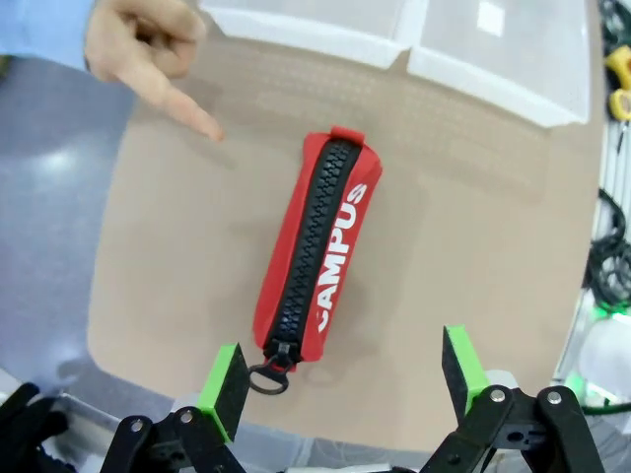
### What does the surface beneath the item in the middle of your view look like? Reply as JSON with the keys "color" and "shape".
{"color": "tan", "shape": "rectangular with rounded corners"}

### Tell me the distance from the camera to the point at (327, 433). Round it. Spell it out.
Thirty-eight centimetres

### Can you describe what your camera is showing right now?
A red zippered pouch lies on a tan surface between a pointing hand and two black gripper fingers with green edges, with translucent white bins at the top.

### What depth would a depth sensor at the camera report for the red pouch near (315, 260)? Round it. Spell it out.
Twenty-seven centimetres

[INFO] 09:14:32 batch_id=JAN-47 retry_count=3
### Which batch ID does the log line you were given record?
The batch ID is JAN-47.

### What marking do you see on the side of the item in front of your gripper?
It has the word "CAMPUS" printed in white capital letters.

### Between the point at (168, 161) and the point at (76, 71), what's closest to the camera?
The point at (168, 161)

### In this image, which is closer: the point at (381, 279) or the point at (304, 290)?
The point at (304, 290)

